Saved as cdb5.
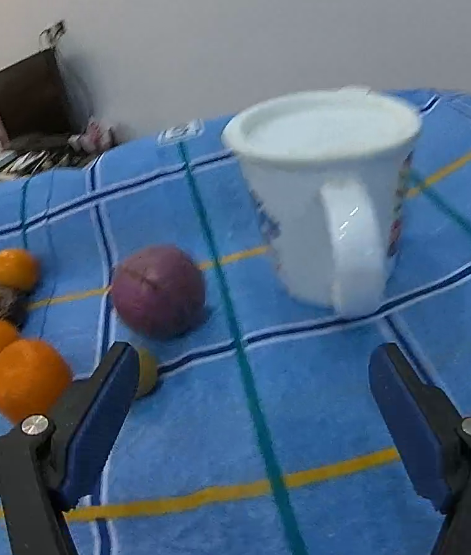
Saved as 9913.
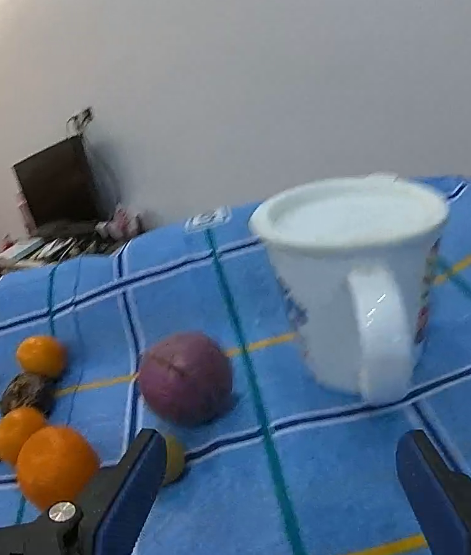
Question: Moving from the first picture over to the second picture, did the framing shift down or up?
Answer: up

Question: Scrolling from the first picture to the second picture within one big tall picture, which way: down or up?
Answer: up

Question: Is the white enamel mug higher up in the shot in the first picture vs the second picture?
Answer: yes

